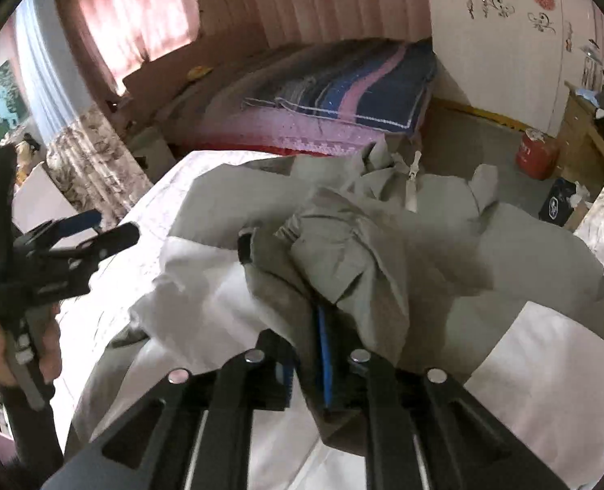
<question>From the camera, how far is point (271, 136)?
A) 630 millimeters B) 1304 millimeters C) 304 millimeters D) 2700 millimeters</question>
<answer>B)</answer>
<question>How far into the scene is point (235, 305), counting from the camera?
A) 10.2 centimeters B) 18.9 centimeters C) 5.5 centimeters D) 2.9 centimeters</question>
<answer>B)</answer>
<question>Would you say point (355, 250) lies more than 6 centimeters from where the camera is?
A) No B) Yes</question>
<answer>B)</answer>
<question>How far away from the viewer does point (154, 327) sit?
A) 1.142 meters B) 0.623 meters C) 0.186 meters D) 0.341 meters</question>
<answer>C)</answer>
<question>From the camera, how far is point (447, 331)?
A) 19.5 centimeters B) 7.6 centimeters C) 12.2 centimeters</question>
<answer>C)</answer>
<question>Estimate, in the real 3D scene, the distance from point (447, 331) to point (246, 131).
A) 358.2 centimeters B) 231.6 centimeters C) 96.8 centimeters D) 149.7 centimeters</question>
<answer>D)</answer>
